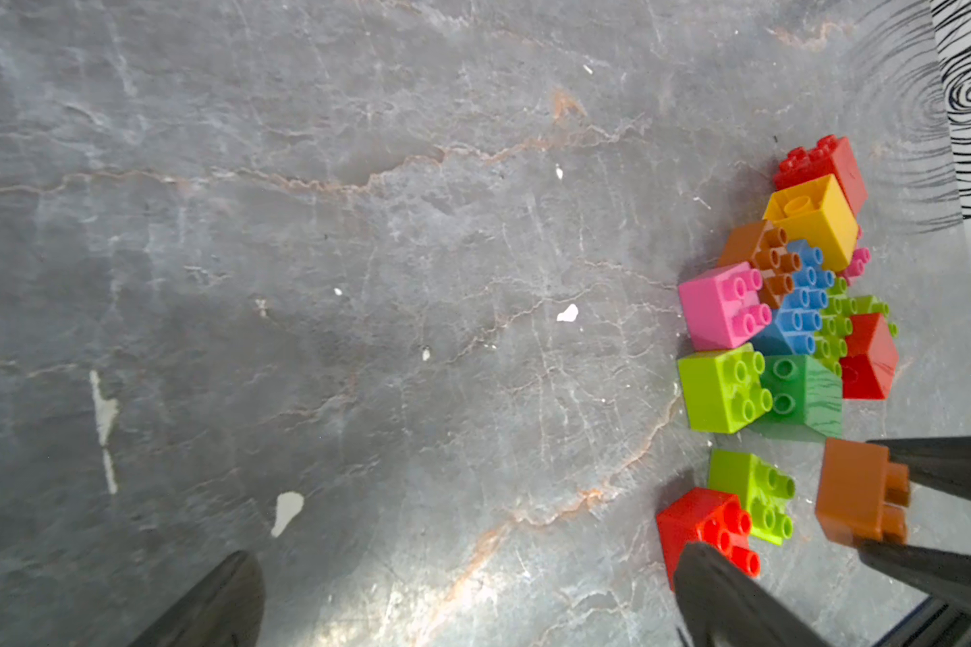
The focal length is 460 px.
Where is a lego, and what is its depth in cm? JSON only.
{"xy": [862, 501], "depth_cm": 17.1}
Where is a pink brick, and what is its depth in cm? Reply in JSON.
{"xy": [727, 313], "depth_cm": 20.5}
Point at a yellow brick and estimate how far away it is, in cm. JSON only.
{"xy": [808, 208], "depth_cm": 25.6}
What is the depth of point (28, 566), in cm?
9.2
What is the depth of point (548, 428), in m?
0.167
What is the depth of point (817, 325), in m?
0.244
